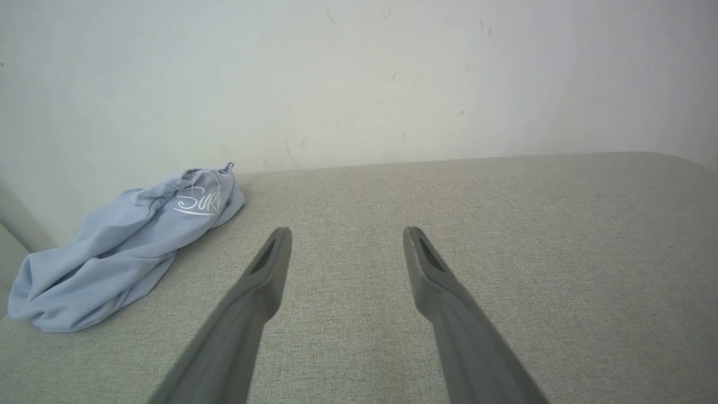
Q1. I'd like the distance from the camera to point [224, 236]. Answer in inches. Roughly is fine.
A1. It's roughly 13 in from the lens.

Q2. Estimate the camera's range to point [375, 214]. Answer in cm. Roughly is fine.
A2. It's roughly 35 cm from the lens.

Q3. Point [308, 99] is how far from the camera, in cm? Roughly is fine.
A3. I'd say 57 cm.

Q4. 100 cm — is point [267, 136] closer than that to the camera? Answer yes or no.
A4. Yes

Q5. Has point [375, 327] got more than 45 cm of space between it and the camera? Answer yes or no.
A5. No

